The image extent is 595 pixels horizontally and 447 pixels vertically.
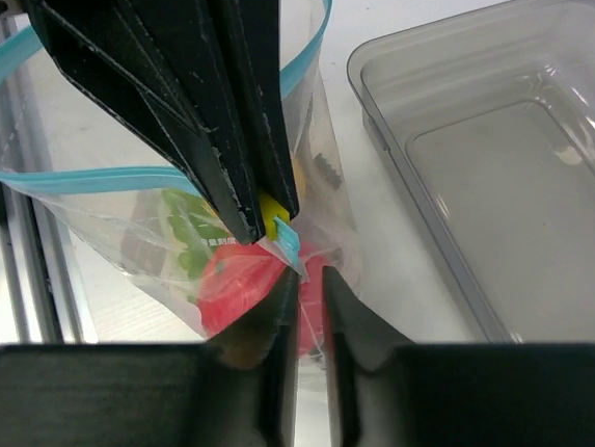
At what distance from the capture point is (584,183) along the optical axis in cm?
41.8

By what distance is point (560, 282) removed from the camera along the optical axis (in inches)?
14.92

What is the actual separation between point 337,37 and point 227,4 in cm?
46.4

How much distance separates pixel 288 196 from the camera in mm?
120

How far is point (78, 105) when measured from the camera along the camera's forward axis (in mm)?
478

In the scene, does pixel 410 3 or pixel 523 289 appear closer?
pixel 523 289

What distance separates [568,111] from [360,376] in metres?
0.530

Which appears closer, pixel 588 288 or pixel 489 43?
pixel 588 288

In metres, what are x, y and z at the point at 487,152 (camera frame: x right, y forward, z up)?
(0.209, 0.436, 0.078)

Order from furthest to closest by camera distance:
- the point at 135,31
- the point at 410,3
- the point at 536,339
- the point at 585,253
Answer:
1. the point at 410,3
2. the point at 585,253
3. the point at 536,339
4. the point at 135,31

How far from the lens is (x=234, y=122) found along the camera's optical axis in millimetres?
101

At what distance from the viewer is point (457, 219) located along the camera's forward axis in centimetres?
40.7

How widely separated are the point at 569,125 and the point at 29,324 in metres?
0.596

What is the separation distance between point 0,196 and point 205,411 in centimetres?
49.6

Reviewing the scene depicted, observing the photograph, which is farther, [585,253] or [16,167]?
[16,167]

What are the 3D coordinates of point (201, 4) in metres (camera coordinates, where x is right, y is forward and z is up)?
(-0.020, 0.086, 0.046)

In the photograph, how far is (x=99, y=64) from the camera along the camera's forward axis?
0.122 metres

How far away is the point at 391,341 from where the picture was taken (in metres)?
0.079

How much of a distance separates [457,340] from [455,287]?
4.9 centimetres

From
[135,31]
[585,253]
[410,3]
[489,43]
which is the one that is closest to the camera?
[135,31]

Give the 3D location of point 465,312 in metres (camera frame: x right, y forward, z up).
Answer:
(0.157, 0.371, -0.083)

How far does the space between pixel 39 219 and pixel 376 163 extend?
0.355m

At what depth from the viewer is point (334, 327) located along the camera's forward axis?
0.290 feet
